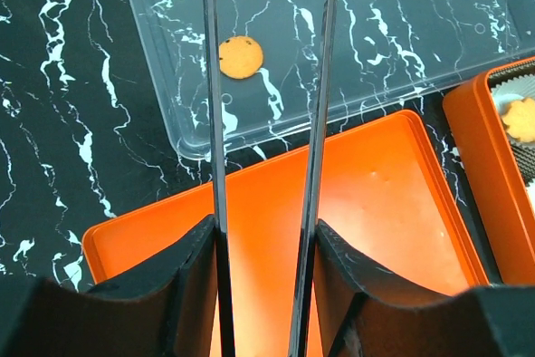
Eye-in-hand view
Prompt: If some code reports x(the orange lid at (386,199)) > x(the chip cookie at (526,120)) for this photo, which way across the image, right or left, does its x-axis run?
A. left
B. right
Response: A

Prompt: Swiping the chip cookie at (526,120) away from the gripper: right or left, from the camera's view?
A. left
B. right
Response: B

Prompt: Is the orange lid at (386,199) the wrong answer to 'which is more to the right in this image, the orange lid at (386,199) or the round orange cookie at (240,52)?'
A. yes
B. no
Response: B

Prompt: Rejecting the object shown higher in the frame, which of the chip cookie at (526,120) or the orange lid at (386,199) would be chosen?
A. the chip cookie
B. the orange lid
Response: B

